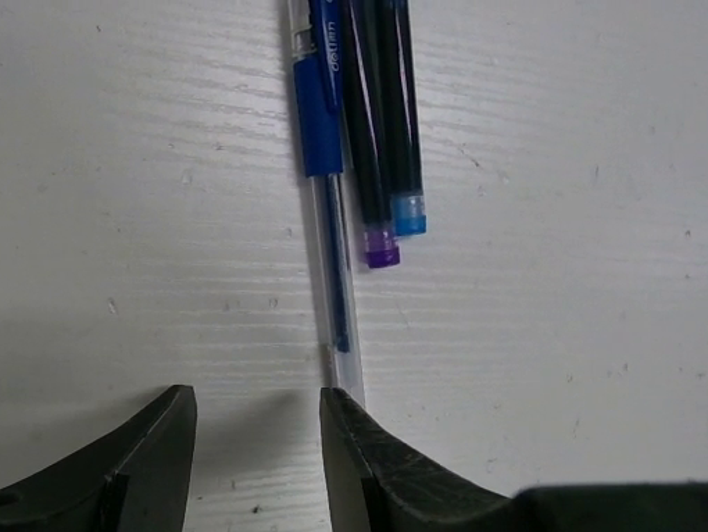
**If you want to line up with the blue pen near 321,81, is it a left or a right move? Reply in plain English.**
To grasp the blue pen near 321,81, the jaws have to slide right.

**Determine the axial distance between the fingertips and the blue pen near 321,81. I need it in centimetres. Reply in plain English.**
Along where the gripper points, the separation between its tips and the blue pen near 321,81 is 5.7 cm.

